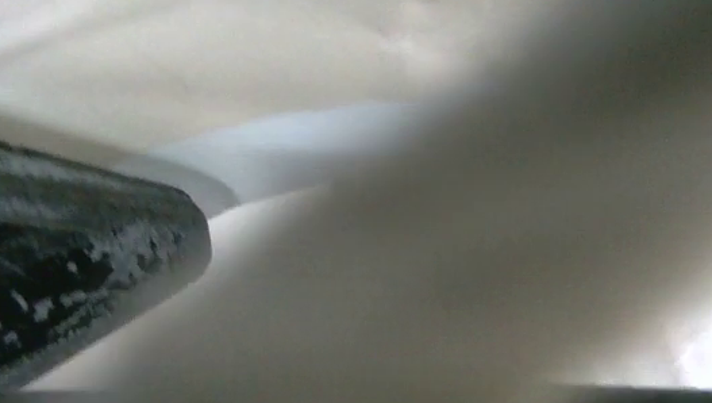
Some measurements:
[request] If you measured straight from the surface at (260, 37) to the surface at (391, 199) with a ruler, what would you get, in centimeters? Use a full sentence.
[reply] The distance of the surface at (260, 37) from the surface at (391, 199) is about 5.9 centimeters.
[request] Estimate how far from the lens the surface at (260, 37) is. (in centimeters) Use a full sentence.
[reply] From the viewpoint of this photo, the surface at (260, 37) is 16.5 centimeters away.
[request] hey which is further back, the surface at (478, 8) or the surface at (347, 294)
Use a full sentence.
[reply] Checking the surface at (478, 8) against the surface at (347, 294), the farther from the camera turns out to be the surface at (478, 8).
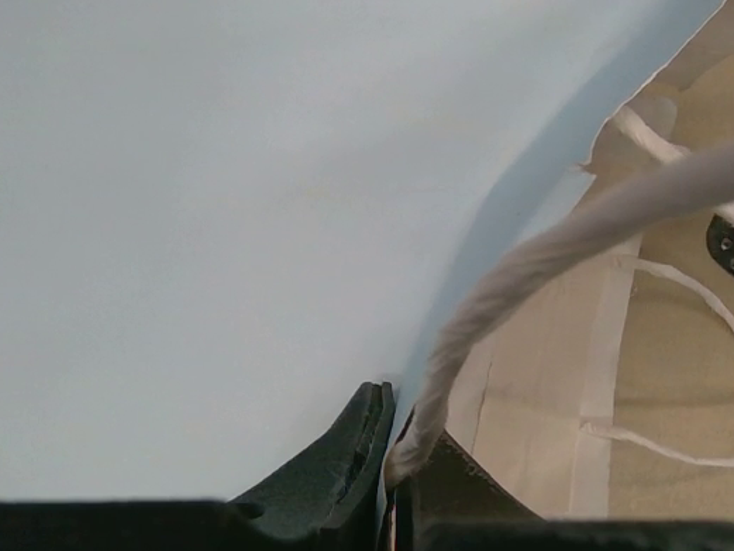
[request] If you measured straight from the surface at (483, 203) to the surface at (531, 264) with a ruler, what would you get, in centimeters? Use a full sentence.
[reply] The distance of the surface at (483, 203) from the surface at (531, 264) is about 17.8 centimeters.
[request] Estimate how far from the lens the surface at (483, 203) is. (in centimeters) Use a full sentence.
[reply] From the viewpoint of this photo, the surface at (483, 203) is 26.9 centimeters away.
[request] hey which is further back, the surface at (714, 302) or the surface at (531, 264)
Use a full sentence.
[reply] Checking the surface at (714, 302) against the surface at (531, 264), the farther from the camera turns out to be the surface at (714, 302).
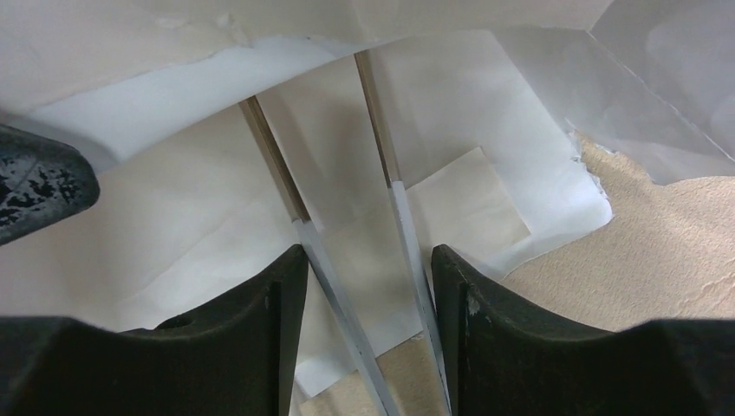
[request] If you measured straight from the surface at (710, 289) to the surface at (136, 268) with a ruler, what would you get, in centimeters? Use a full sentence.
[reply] The distance of the surface at (710, 289) from the surface at (136, 268) is about 23.8 centimeters.
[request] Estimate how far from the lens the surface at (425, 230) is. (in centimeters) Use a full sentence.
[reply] From the viewpoint of this photo, the surface at (425, 230) is 15.5 centimeters away.
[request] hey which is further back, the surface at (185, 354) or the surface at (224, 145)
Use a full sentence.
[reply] Checking the surface at (185, 354) against the surface at (224, 145), the farther from the camera turns out to be the surface at (224, 145).
